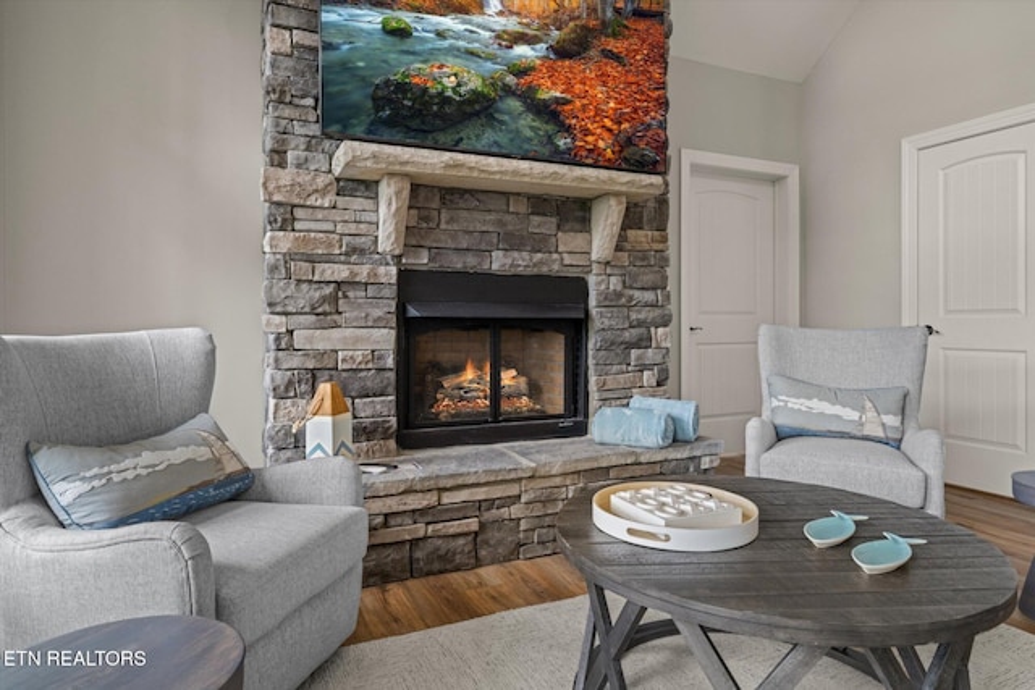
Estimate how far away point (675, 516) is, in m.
1.346
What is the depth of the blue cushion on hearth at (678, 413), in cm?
296.1
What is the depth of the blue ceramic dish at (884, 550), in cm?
127.1
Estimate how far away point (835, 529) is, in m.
1.409
